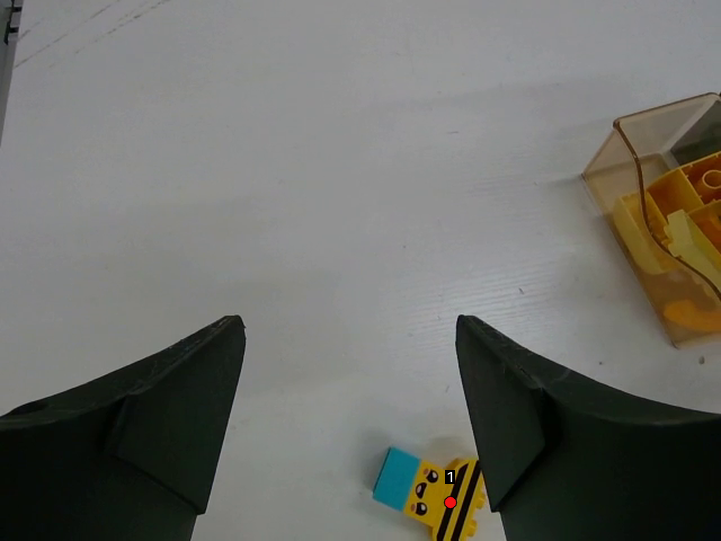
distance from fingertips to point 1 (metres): 0.17
